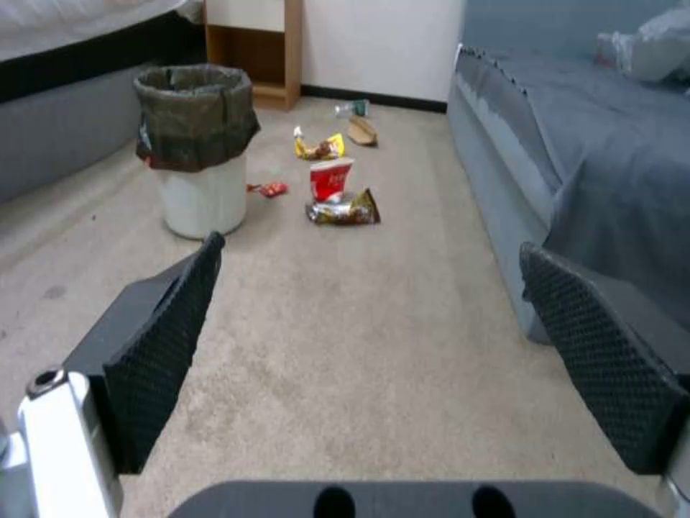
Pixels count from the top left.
Question: Before I pick it up, is the trash can wider than 300 mm? Return a boolean.
Answer: false

